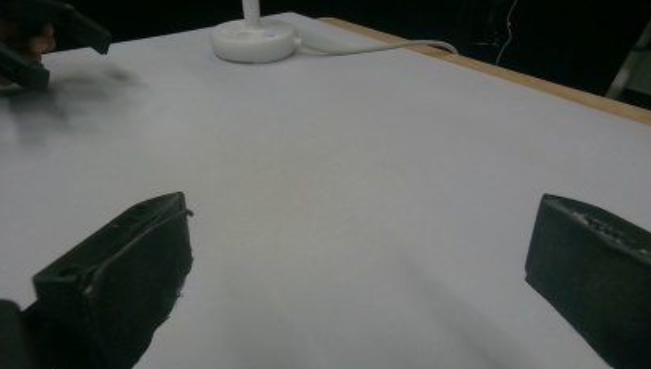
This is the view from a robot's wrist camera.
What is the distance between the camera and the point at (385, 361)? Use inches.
Around 6.1 in.
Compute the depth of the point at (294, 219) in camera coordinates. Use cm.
Around 22.5 cm.
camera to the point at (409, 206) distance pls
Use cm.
Around 23.8 cm.
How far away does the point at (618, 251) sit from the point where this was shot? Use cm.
Around 6.8 cm.
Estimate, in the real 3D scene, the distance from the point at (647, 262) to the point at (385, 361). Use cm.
Around 11.7 cm.
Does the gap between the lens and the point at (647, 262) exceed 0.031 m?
Yes.
